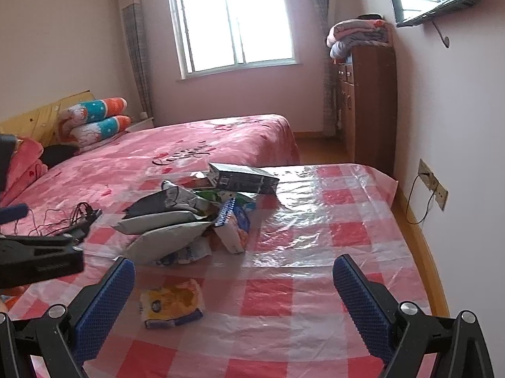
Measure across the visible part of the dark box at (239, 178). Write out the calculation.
True size ≈ 13.8 cm
Edges: (207, 175), (278, 182)
Size in pixels = √((278 − 207)² + (182 − 175)²) = 71 px
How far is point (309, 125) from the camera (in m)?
2.637
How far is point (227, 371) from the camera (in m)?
0.189
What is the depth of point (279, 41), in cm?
237.2
